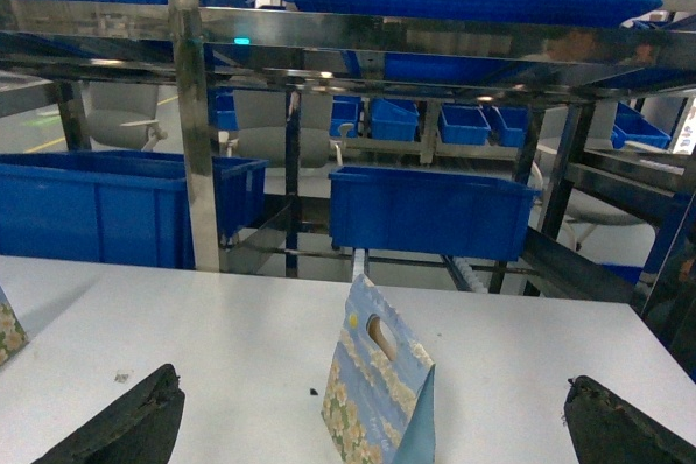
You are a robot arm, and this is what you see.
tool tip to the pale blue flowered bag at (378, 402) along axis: 18.3 centimeters
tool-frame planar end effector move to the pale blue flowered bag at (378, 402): Right 2.4 centimeters; down 19.0 centimeters
